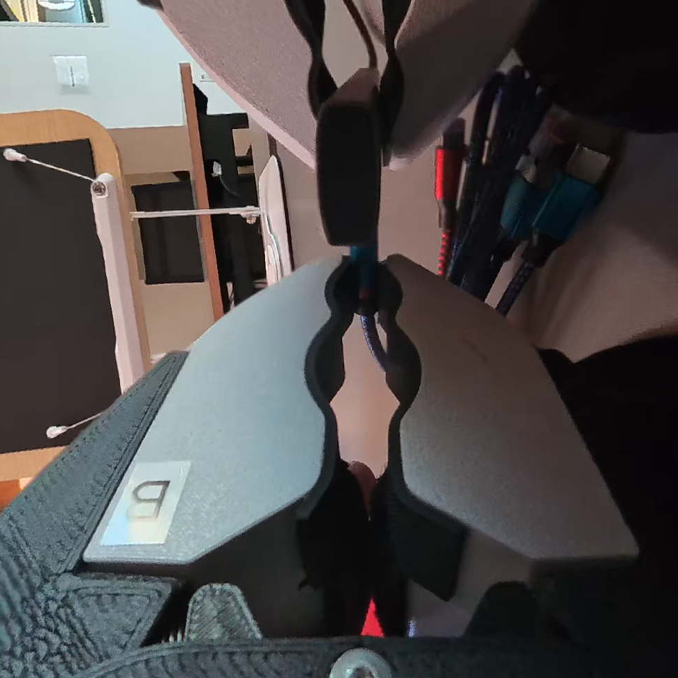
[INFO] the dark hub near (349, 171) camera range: 78 mm
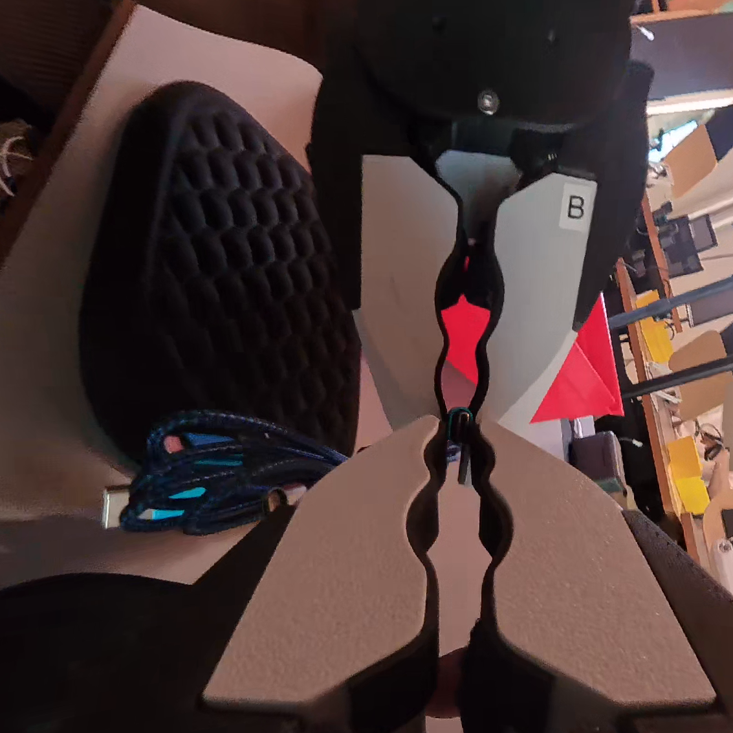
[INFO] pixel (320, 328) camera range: 270 mm
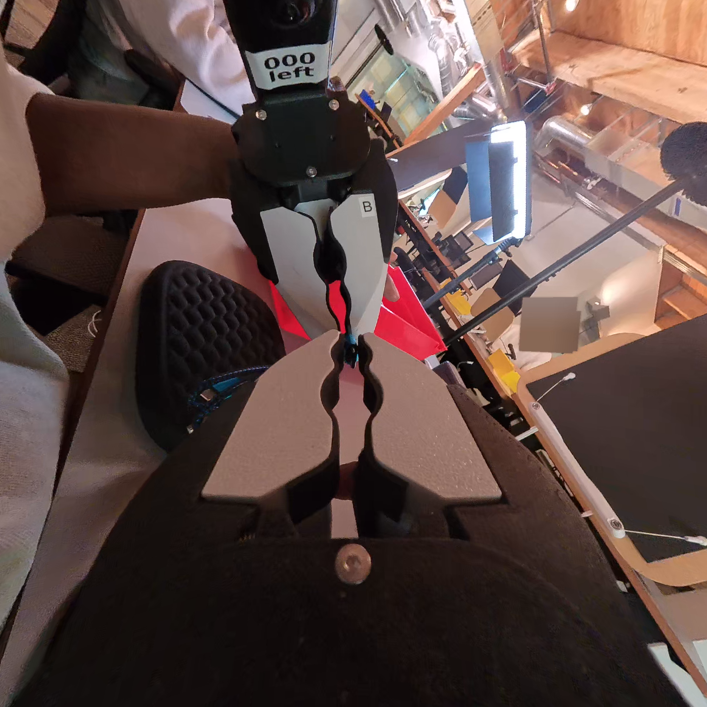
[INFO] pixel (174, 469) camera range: 69 mm
